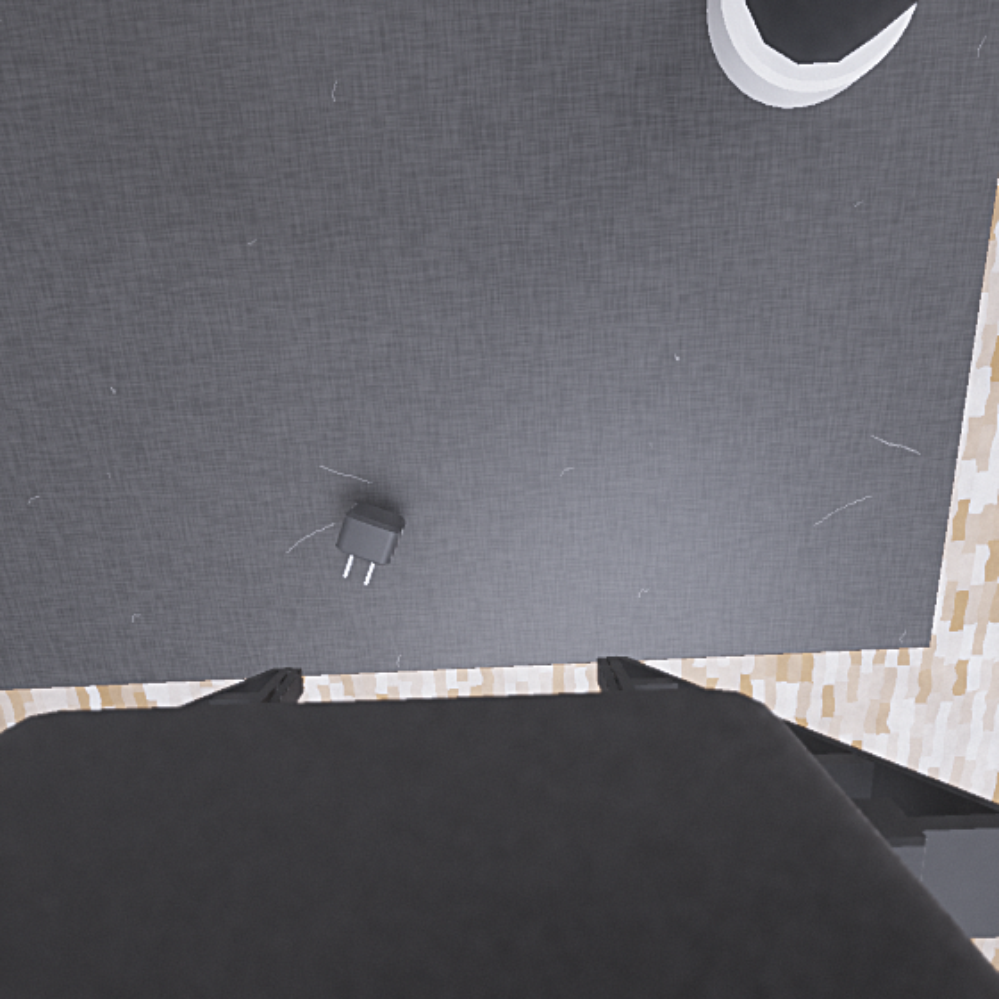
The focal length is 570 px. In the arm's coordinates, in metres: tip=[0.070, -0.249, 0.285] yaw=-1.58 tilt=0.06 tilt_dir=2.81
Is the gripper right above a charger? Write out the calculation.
Charger: pixel (370, 536)
Where the gripper would land: (487, 454)
Error right in the picture ≈ -0.065 m
Error up in the picture ≈ -0.038 m
Picture right, in the arm's axes = (cos(yaw), sin(yaw)) = (cos(-1.58), sin(-1.58)) = (-0.009, -1.000)
Picture up, in the arm's axes = (-sin(yaw), cos(yaw)) = (1.000, -0.009)
Move = error right × picture right + error up × picture up = -0.065 × (-0.009, -1.000) + (-0.038) × (1.000, -0.009) = (-0.037, 0.065) m
Goal = tip + move = (0.070, -0.249) + (-0.037, 0.065) = (0.033, -0.184) m
Distance to move = √((-0.037)² + 0.065²) = 0.075 m
Lined up (within 0.02 m)? 0.075 ≥ 0.02, so no
